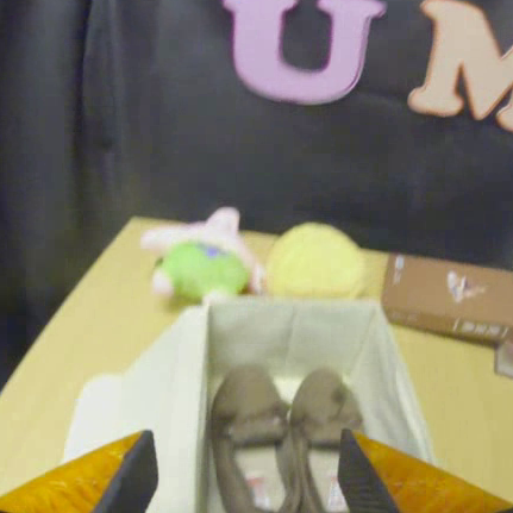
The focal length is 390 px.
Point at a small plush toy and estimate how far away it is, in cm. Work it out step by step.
Position in the image: (316, 263)
Endpoints: (268, 259), (363, 261)
Size in pixels = sqrt((363 - 268)^2 + (261 - 259)^2) = 95 px
Real size ≈ 15.2 cm
Depth = focal length * real size / size in pixels = 390 * 15.2 / 95 = 62.4 cm
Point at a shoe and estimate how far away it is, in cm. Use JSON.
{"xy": [246, 424], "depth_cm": 36.0}
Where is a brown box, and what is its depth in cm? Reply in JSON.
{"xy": [458, 299], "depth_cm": 60.5}
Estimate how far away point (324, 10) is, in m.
0.561
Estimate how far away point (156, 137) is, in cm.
80.8
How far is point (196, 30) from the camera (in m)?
0.624
